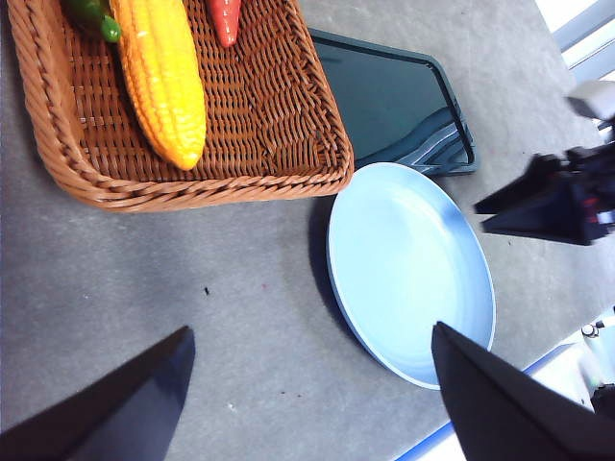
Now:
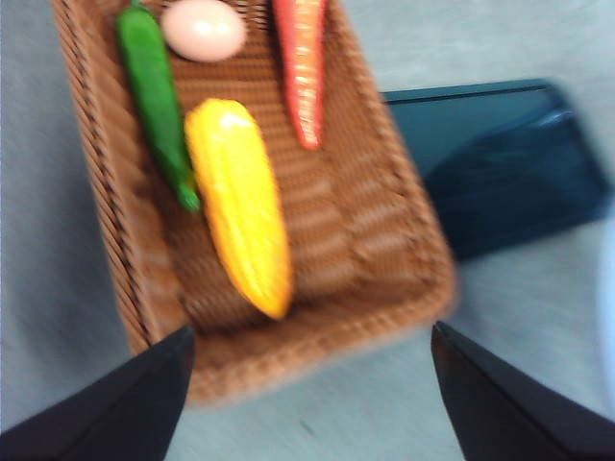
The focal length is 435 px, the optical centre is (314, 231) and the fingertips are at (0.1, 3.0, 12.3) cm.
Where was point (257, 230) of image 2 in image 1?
[178, 81]
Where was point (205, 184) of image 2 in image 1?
[126, 32]
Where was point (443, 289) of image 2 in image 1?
[346, 171]
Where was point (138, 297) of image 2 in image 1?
[51, 97]
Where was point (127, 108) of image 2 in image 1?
out of view
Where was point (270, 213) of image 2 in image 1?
[192, 71]
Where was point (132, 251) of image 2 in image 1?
[47, 56]
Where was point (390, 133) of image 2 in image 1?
[306, 38]
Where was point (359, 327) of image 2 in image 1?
[273, 186]
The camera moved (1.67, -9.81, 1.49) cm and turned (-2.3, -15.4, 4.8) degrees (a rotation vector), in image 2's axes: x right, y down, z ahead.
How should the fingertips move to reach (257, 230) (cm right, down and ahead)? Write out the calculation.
Match in image 1: (178, 81)
Lens distortion: small
Without the rotation = (178, 81) rotated by (2.3, 15.4, -4.8) degrees = (286, 76)
Shift in y = 76 - 230 = -154 px
Pixels from centre = 76 - 231 = -155 px
Depth = (focal length × move down - pixels from centre × move ahead) / shift = (435 × (-9.81) - (-155) × 1.49) / (-154) = (-4267.35 - (-230.95)) / (-154) = -4036.4 / (-154) = 26.2 cm
Right of the camera = (x - centre x) × depth / focal length = (257 - 314) × 26.2 / 435 = -3.4 cm
Down from the camera = (y - centre y) × depth / focal length = (230 - 231) × 26.2 / 435 = -0.1 cm
Offset = (right, down, depth) - fingertips = (-3.4, -0.1, 26.2) - (0.1, 3.0, 12.3) = (-3.5, -3.1, 13.9) cm
Would closing now pinch that exact spot? no
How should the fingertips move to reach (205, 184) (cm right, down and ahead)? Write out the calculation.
Match in image 1: (126, 32)
Lens distortion: small
Without the rotation = (126, 32) rotated by (2.3, 15.4, -4.8) degrees = (236, 38)
Shift in y = 38 - 184 = -146 px
Pixels from centre = 38 - 231 = -193 px
Depth = (focal length × move down - pixels from centre × move ahead) / shift = (435 × (-9.81) - (-193) × 1.49) / (-146) = (-4267.35 - (-287.57)) / (-146) = -3979.78 / (-146) = 27.3 cm
Right of the camera = (x - centre x) × depth / focal length = (205 - 314) × 27.3 / 435 = -6.8 cm
Down from the camera = (y - centre y) × depth / focal length = (184 - 231) × 27.3 / 435 = -2.9 cm
Offset = (right, down, depth) - fingertips = (-6.8, -2.9, 27.3) - (0.1, 3.0, 12.3) = (-6.9, -5.9, 15.0) cm
Would closing now pinch that exact spot? no
